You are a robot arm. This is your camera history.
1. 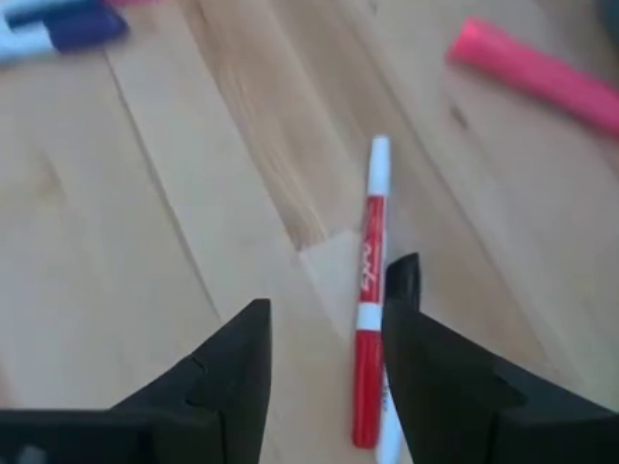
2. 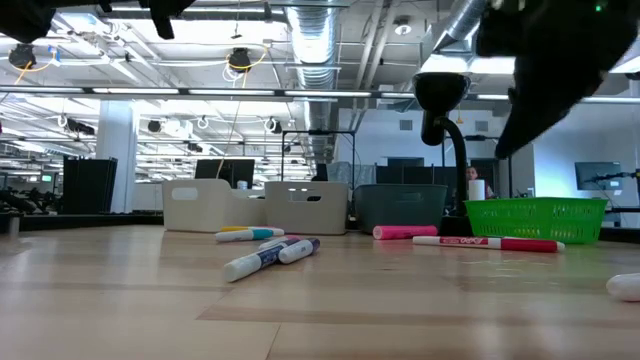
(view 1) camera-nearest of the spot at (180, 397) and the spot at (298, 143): The spot at (180, 397)
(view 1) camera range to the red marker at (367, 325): 20 cm
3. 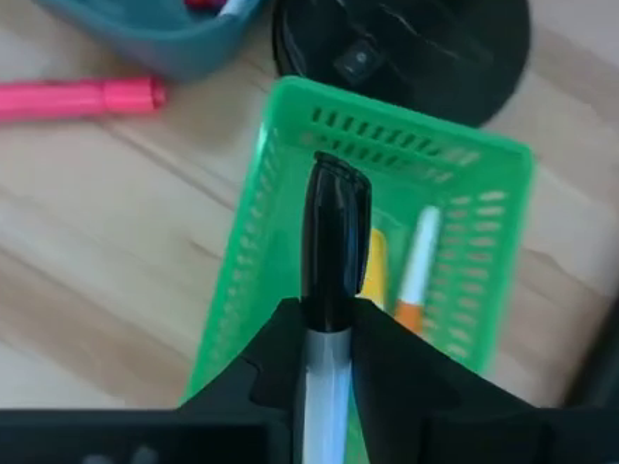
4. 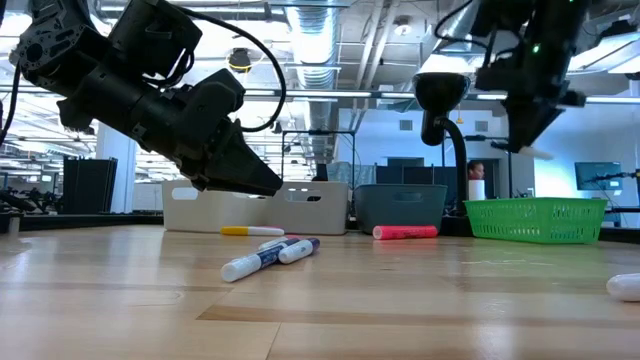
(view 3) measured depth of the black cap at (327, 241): 9 cm
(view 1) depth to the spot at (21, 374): 18 cm
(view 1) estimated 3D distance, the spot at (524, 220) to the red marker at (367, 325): 9 cm
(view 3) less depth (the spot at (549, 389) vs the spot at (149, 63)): The spot at (149, 63)
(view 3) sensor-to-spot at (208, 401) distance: 6 cm
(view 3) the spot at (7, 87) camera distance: 21 cm
